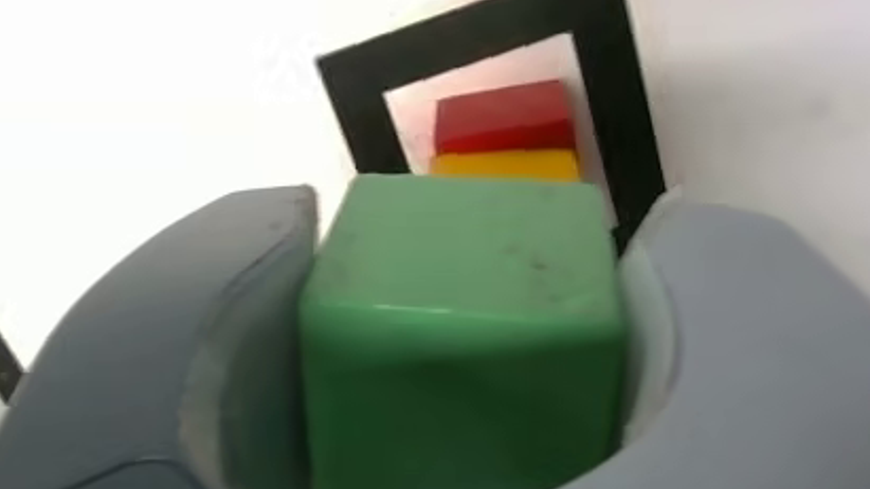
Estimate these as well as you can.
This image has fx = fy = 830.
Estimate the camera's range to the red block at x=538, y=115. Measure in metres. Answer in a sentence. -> The camera is 0.240m from the red block at x=538, y=115.
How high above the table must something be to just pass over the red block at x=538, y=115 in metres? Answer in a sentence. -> It reaches 0.038m.
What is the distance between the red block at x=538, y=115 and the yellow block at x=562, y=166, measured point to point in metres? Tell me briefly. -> About 0.024m.
